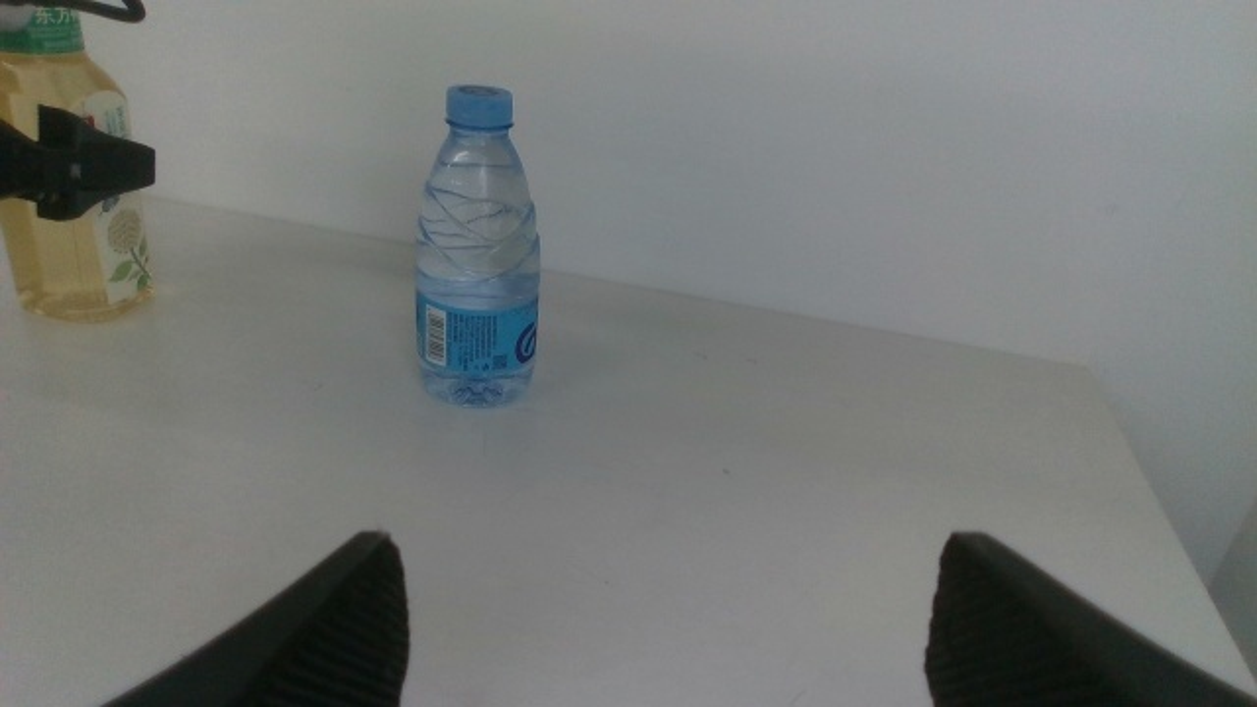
Operator: I'm about to grab the bottle at <478, 262>. How wide is it? Give it in cm. Number only.
Robot: 6.1
Operator: Along whichever side is longest, how long is the bottle at <478, 262>? Give it in cm. Number only.
Robot: 16.4
Operator: Please report the distance between the lens and the green label. Give it in cm. Number only.
Robot: 44.8
